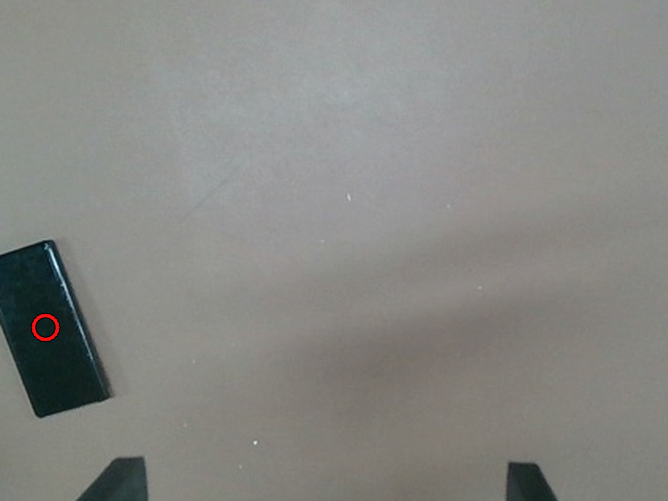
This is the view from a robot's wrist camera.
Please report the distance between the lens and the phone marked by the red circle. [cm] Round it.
About 57 cm from the camera.

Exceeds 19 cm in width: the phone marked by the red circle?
No.

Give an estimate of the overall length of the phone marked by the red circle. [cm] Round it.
Roughly 16 cm.

